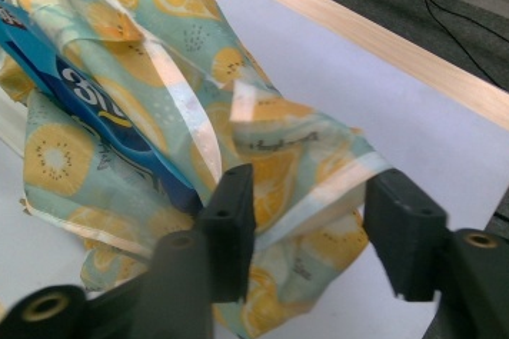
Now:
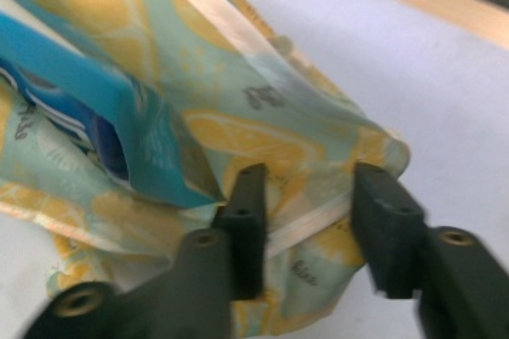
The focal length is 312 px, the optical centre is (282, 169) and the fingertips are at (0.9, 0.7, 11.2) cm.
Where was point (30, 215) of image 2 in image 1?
[95, 233]
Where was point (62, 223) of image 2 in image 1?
[120, 239]
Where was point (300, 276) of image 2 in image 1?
[297, 272]
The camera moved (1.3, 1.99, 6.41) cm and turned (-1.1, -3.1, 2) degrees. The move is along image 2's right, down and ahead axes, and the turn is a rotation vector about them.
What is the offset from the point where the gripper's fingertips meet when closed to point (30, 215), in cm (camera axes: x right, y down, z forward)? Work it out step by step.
In image 1: (95, 233)
Lens distortion: small
With the camera's turn undone = (95, 233) rotated by (1.1, 3.1, -2) degrees = (120, 231)
Parallax in x = 120 - 30 = 90 px
Pixels from centre = 120 - 282 = -162 px
Depth = (focal length * move right - pixels from centre * move ahead) / parallax = (312 * 1.3 - (-162) * 6.41) / 90 = (405.6 - (-1038.42)) / 90 = 1444.02 / 90 = 16.0 cm
Right of the camera = (x - centre x) * depth / focal length = (30 - 282) * 16.0 / 312 = -12.9 cm
Down from the camera = (y - centre y) * depth / focal length = (215 - 169) * 16.0 / 312 = 2.4 cm
Offset = (right, down, depth) - fingertips = (-12.9, 2.4, 16.0) - (0.9, 0.7, 11.2) = (-13.8, 1.7, 4.8) cm
If I closed now, would that point be between the fingertips? no
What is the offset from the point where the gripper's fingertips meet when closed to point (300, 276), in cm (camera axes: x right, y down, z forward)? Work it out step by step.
In image 1: (297, 272)
Lens distortion: small, but the parallax is too slight for a reliable depth
Depth by eye ≈ 11.7 cm
Right of the camera = (x - centre x) * depth / focal length = (300 - 282) * 11.7 / 312 = 0.7 cm
Down from the camera = (y - centre y) * depth / focal length = (276 - 169) * 11.7 / 312 = 4.0 cm
Offset = (right, down, depth) - fingertips = (0.7, 4.0, 11.7) - (0.9, 0.7, 11.2) = (-0.2, 3.3, 0.5) cm
If I closed now, would that point be between the fingertips? no
